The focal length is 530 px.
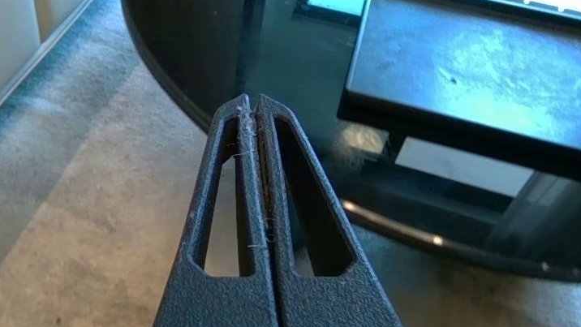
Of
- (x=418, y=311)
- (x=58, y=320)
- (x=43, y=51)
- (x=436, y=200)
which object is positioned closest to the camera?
(x=436, y=200)

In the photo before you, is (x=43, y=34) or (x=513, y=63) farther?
(x=43, y=34)

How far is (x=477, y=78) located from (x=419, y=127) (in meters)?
0.111

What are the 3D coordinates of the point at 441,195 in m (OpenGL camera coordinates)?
(0.130, -0.028, -0.492)

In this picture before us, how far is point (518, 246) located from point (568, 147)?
132 mm

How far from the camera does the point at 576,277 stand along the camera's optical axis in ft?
1.523

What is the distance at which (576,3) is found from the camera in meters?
0.762

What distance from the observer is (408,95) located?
22.56 inches

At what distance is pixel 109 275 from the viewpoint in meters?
0.852

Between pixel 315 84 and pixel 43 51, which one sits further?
pixel 43 51

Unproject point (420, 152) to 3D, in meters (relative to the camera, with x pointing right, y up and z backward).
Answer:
(0.120, 0.011, -0.527)

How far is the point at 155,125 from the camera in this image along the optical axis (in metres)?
1.100

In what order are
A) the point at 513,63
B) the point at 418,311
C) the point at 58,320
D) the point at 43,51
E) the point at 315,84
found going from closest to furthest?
the point at 315,84
the point at 513,63
the point at 58,320
the point at 418,311
the point at 43,51

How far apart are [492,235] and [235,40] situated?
327 mm

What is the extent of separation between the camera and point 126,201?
3.133 ft

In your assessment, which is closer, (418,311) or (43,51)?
(418,311)

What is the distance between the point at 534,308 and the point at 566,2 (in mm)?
491

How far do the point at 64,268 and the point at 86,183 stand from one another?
18.5cm

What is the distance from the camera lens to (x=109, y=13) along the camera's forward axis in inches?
52.64

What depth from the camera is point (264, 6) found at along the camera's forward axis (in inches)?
25.66

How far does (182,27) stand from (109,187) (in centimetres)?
48.0

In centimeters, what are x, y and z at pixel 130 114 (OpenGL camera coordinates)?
(-34.9, 10.6, -111.2)

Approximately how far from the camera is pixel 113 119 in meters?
1.094
